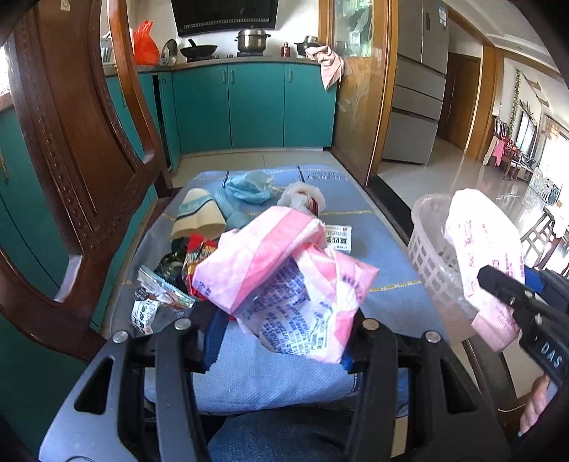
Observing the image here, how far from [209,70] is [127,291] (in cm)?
160.0

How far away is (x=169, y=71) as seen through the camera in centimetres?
108.1

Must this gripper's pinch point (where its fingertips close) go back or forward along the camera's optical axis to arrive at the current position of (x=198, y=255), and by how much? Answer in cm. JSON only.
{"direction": "forward", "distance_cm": 8.5}

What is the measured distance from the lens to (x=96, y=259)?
0.571 feet

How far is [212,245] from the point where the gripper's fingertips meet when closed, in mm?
116

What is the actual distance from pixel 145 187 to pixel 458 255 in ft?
1.344

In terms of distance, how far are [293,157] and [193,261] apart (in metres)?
1.569

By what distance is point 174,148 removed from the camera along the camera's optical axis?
4.507 feet

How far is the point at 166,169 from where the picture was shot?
1.326 ft

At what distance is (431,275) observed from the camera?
8.97 inches

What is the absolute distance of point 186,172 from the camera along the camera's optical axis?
4.693 feet

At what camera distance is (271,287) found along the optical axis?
8.6 cm

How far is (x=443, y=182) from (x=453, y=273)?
6.668ft

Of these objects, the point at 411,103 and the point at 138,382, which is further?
the point at 411,103

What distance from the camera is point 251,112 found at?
1.488 metres

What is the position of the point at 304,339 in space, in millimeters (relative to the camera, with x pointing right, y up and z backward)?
(12, -46, -83)

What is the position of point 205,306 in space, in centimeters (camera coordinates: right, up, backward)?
(-3.0, -3.3, -8.6)

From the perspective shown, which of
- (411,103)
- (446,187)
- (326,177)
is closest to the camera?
(326,177)

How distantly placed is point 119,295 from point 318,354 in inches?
9.63

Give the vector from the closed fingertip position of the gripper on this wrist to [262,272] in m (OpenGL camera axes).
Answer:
(-0.004, 0.019, 0.052)

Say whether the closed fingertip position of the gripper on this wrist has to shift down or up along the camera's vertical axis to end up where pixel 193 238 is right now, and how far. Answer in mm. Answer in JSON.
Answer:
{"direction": "up", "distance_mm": 24}

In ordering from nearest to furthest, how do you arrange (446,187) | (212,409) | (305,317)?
(305,317) → (212,409) → (446,187)

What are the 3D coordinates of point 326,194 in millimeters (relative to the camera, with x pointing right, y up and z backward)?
(99, 67, -410)

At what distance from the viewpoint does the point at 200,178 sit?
473 mm

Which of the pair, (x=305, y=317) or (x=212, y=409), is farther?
(x=212, y=409)

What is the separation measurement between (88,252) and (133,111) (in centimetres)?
28.8

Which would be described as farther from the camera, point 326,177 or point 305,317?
point 326,177
